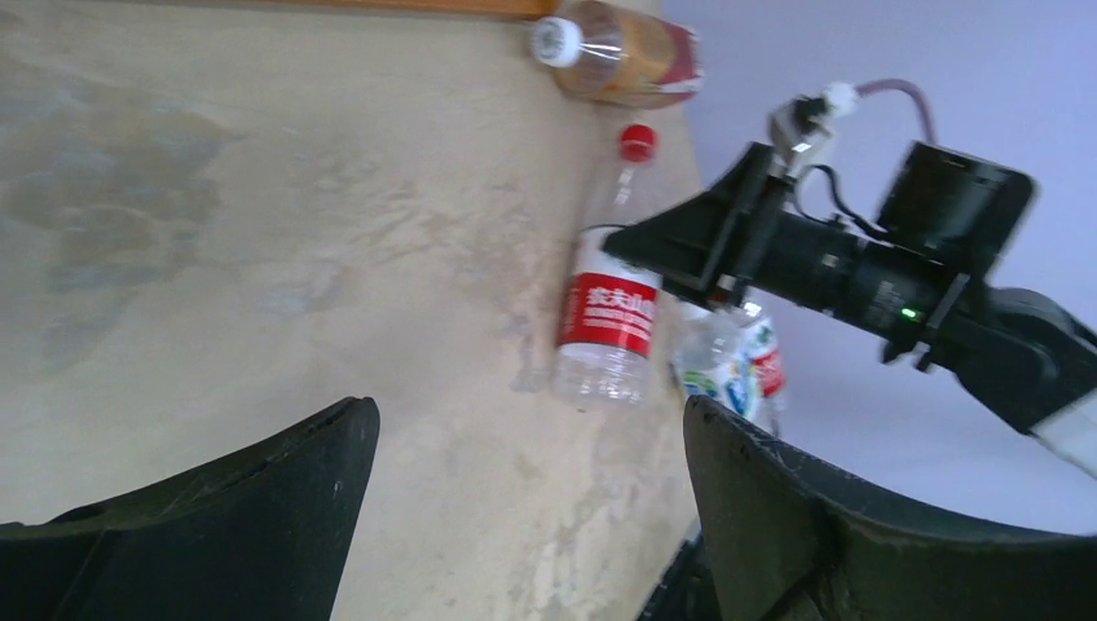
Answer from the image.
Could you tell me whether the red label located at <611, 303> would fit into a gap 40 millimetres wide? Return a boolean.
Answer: False
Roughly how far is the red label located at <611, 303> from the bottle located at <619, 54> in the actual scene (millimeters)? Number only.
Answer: 179
